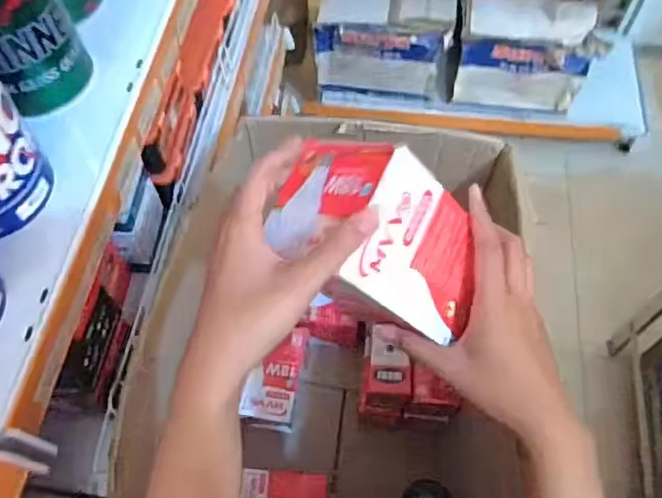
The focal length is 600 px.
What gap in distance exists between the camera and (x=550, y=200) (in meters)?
1.86

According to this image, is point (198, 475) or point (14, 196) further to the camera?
point (14, 196)

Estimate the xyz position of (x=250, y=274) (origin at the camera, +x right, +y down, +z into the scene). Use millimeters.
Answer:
(-41, 13, 303)

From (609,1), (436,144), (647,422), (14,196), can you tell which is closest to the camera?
(14,196)

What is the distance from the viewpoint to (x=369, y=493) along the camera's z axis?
890mm

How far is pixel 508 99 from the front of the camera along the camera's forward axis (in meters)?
1.79

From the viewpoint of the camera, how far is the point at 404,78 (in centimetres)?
176.1

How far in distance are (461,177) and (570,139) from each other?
4.193 feet

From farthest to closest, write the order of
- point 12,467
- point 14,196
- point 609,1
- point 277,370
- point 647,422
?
point 609,1 > point 647,422 > point 277,370 > point 14,196 > point 12,467

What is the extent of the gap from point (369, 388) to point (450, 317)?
0.51 meters

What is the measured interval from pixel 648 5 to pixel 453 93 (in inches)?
27.22

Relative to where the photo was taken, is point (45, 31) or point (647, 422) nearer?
point (45, 31)

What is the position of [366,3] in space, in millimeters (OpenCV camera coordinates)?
(98, -671, 1666)

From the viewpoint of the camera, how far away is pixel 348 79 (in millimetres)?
1759

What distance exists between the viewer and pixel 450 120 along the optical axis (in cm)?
188.7

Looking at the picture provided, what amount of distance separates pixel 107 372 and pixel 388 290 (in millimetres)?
340

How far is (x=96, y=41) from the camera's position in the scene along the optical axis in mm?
564

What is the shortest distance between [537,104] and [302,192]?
5.226ft

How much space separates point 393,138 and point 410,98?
1184mm

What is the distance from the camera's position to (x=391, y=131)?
70.4 cm

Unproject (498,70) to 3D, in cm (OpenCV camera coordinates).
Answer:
(46.6, -49.9, 170.8)

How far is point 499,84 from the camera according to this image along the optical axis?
69.00 inches

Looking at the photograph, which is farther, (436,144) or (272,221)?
(436,144)
